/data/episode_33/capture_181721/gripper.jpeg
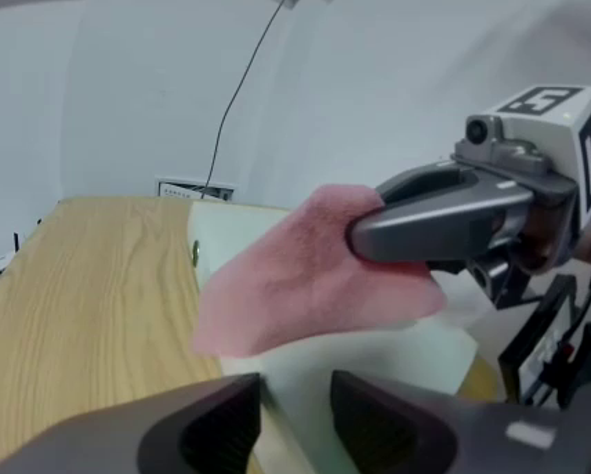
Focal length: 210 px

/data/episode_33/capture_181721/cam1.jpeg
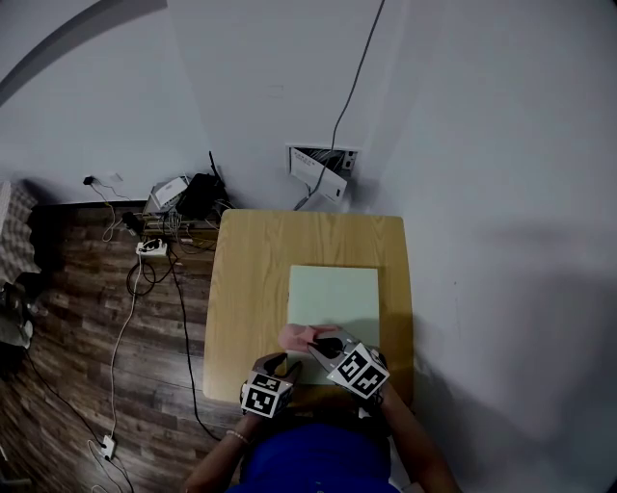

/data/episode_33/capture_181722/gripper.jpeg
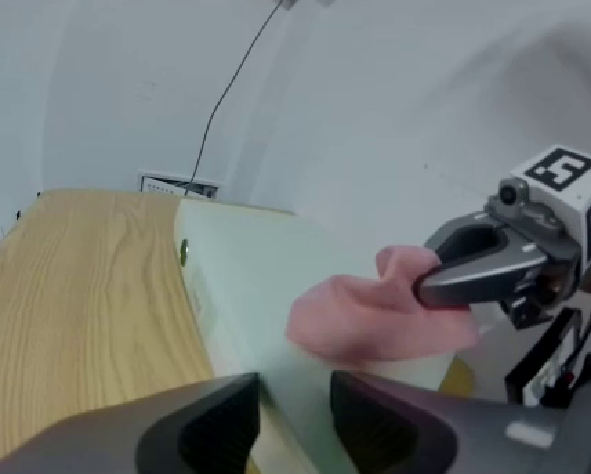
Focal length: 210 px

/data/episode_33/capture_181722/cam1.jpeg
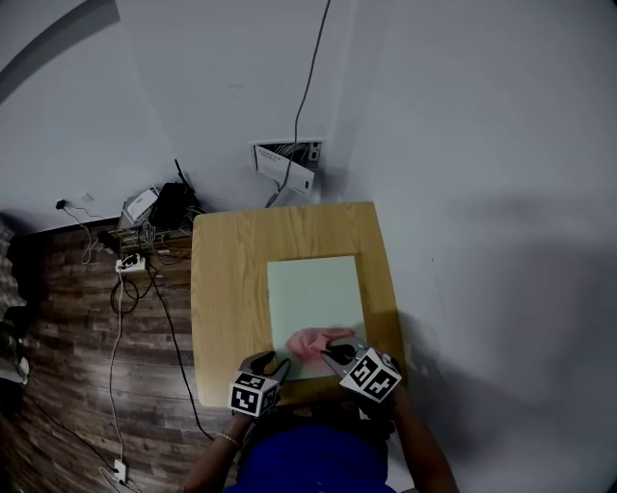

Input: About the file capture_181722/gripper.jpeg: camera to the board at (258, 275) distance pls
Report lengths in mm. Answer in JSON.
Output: {"result_mm": 148}
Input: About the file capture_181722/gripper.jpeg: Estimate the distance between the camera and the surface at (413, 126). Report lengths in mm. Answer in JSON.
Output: {"result_mm": 390}
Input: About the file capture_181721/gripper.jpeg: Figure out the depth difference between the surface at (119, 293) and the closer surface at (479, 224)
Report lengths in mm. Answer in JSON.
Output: {"result_mm": 80}
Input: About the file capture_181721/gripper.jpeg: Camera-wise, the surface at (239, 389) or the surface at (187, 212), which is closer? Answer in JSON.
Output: {"result": "surface at (239, 389)"}
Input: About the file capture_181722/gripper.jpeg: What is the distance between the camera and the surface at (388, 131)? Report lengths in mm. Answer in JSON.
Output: {"result_mm": 433}
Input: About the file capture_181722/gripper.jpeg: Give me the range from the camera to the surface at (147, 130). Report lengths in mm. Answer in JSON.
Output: {"result_mm": 578}
